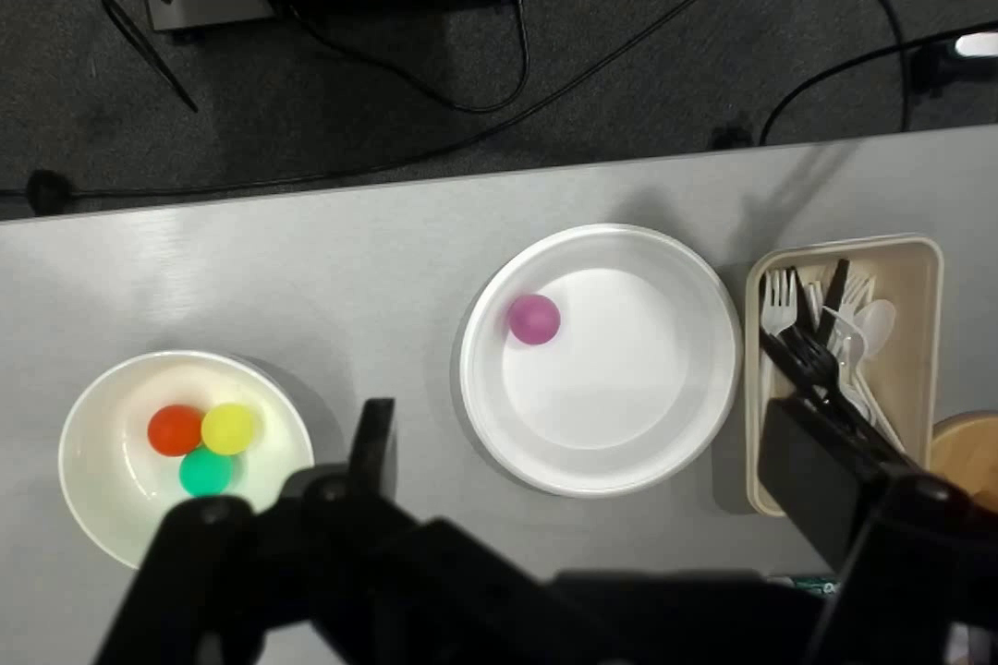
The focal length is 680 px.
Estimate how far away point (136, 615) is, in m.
0.087
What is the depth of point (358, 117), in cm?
120.4
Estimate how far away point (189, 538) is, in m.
0.102
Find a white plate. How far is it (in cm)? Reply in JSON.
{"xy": [617, 388], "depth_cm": 56.6}
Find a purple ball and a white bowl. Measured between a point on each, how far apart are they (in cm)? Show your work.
Purple ball: at (534, 320), depth ≈ 51.4 cm
White bowl: at (110, 407), depth ≈ 50.1 cm
Gap in the image plane ≈ 32.2 cm
Depth gap = 51.4 - 50.1 = 1.3 cm
Distance = sqrt(gap in the image plane^2 + depth gap^2) = sqrt(32.2^2 + 1.3^2) = 32.2 cm
